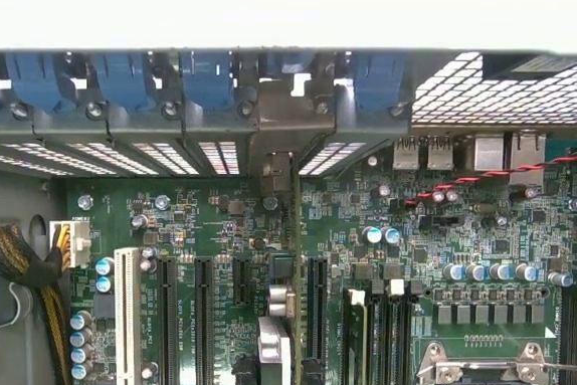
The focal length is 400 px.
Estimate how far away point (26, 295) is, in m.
0.175
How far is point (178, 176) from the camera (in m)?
0.214
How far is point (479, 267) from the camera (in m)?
0.211
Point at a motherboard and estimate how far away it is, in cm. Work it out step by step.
Location: (430, 295)
Edges: (72, 275), (560, 311)
Apparent span = √((560 − 72)² + (311 − 275)²) = 489 px
True span ≈ 27.4 cm
Distance = focal length × true span ÷ apparent span = 400 × 27.4 ÷ 489 = 22.4 cm
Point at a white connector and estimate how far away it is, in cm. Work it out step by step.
Location: (79, 227)
Edges: (70, 221), (70, 267)
Apparent span = 267 − 221 = 46 px
True span ≈ 2.3 cm
Distance = focal length × true span ÷ apparent span = 400 × 2.3 ÷ 46 = 20.0 cm
